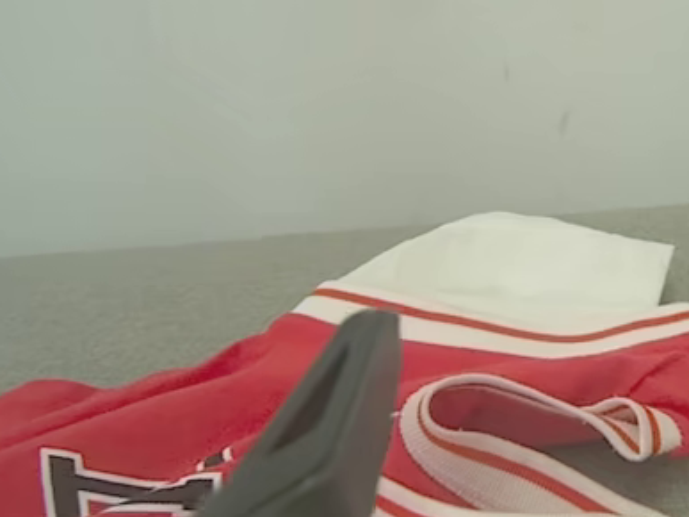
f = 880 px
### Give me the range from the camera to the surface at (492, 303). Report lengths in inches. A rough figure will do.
About 12 in

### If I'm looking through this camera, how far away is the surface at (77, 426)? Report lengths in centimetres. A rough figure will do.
About 30 cm

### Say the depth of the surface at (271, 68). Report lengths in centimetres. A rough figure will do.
About 62 cm

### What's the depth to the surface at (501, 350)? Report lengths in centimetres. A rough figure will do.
About 27 cm

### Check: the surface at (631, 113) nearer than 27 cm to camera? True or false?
False

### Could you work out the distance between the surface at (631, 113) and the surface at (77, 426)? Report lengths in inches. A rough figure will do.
About 15 in

